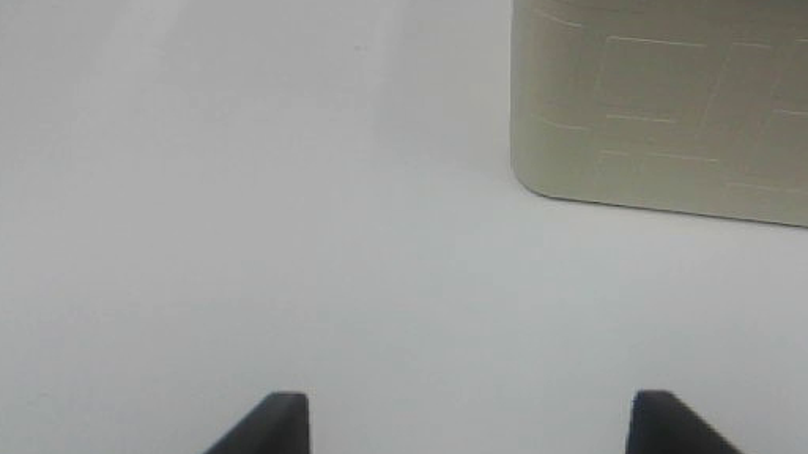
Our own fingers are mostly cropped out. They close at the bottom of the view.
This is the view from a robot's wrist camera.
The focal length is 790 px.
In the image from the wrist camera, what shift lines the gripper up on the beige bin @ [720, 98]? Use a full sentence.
To center the beige bin @ [720, 98] on the tool axis, the gripper moves 13.1 cm to the right and 0.0 cm up.
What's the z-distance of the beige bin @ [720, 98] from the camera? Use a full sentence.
The beige bin @ [720, 98] lies at roughly 39.2 cm from the camera.
